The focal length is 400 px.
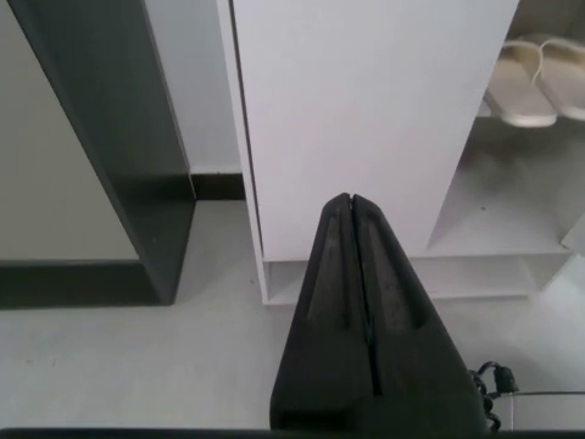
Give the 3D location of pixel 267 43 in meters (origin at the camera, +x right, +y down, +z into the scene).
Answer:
(-0.021, -0.149, 0.342)

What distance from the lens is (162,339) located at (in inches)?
24.97

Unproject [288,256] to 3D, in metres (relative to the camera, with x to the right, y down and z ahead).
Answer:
(-0.005, 0.054, 0.575)

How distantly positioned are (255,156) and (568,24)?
1.635 ft

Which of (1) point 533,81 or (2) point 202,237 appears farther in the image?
(2) point 202,237

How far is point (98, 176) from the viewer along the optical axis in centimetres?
46.2

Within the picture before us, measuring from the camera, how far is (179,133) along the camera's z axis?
72.3 centimetres

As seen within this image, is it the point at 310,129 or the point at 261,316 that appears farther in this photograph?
the point at 261,316

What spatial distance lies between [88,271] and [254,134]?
0.379 meters

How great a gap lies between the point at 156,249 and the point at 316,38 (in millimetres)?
405

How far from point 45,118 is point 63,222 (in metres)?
0.166

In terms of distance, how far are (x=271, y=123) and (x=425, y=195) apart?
217mm

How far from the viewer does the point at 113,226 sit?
1.722 ft

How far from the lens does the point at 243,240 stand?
0.737 metres

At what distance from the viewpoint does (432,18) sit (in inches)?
12.62

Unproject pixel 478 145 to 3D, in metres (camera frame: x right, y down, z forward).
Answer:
(0.332, -0.131, 0.691)

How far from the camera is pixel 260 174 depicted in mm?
457

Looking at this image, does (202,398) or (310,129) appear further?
(202,398)

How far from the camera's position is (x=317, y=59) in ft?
1.138

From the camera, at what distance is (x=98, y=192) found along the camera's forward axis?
0.479 m

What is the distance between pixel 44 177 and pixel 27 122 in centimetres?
7.6
